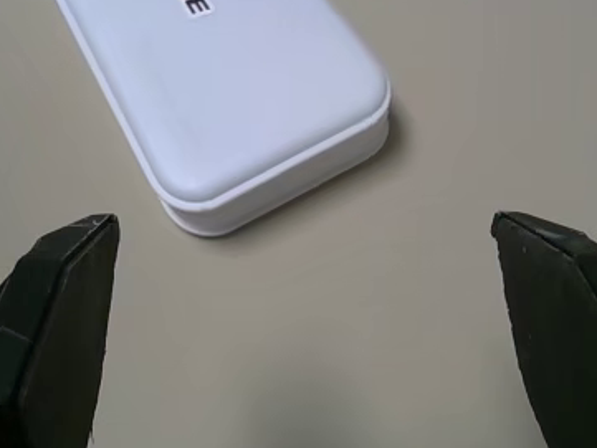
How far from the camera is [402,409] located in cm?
20.0

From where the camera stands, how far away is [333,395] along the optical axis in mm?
202

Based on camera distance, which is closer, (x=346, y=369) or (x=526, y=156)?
(x=346, y=369)

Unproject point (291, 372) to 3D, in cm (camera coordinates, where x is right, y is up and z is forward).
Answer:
(-0.2, -4.6, 20.5)

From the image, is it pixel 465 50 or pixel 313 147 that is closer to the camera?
pixel 313 147

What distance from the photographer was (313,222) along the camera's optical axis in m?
0.23

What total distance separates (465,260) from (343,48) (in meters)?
0.08

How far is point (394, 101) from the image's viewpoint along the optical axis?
0.24m

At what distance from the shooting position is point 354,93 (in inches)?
8.60

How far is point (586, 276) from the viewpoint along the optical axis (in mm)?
94

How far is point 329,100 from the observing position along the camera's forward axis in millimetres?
217

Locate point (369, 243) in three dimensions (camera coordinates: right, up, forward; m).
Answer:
(0.023, -0.006, 0.220)

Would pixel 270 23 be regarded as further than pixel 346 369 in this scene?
Yes

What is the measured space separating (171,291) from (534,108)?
144 millimetres

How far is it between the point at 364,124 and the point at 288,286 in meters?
0.06

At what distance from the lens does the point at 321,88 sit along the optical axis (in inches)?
8.63

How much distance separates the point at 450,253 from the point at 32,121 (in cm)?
16.4

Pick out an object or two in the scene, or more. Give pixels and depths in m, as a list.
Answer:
- case (217,52): 0.226 m
